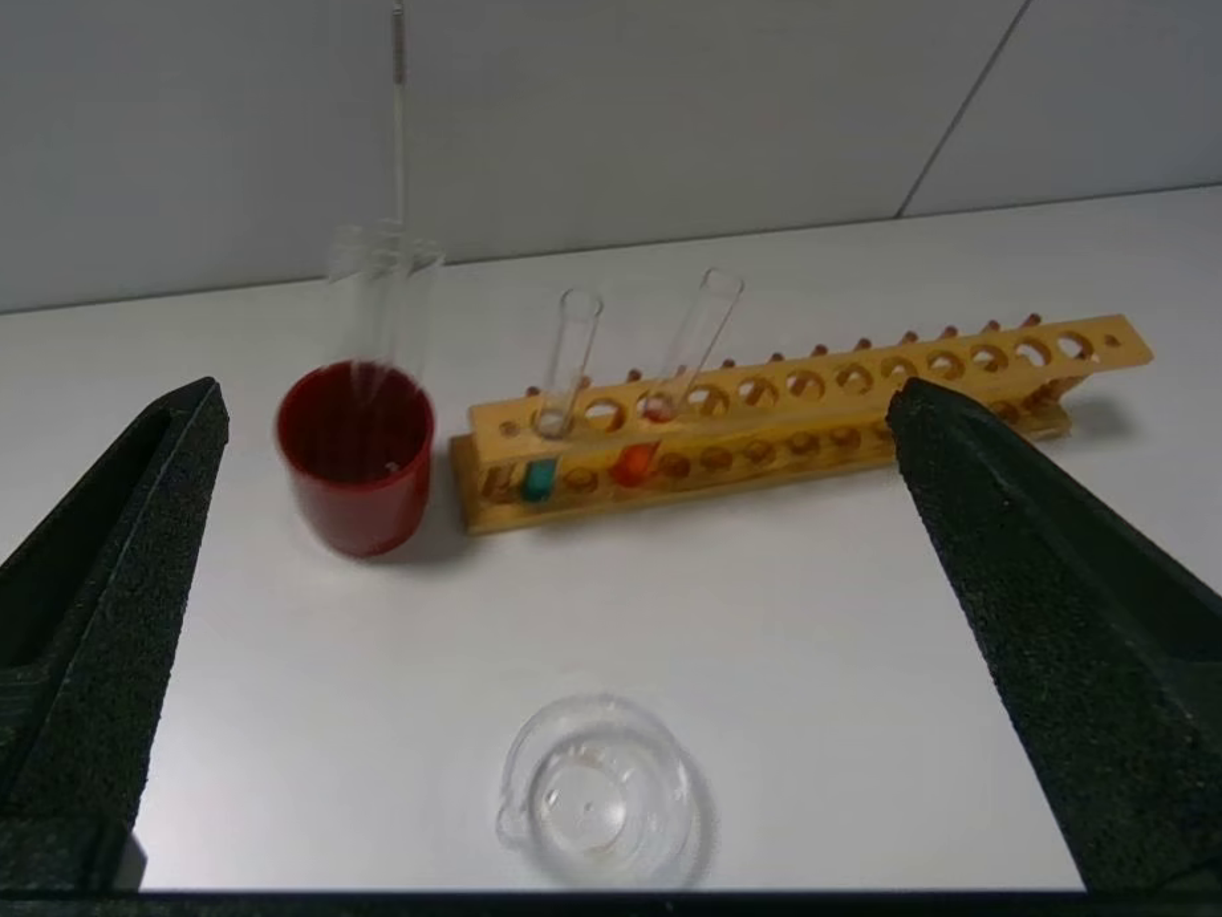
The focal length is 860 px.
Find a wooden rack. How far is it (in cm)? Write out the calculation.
Pixel: (819, 405)
Opposite edges: (456, 471), (1152, 352)
Apparent span = √((1152 − 456)² + (471 − 352)²) = 706 px
True span ≈ 42.7 cm
Depth = focal length × true span ÷ apparent span = 860 × 42.7 ÷ 706 = 52.0 cm
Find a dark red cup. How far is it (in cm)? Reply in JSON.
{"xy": [353, 455], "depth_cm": 50.6}
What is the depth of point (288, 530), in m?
0.517
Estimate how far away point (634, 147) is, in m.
0.582
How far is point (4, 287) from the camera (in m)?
0.579
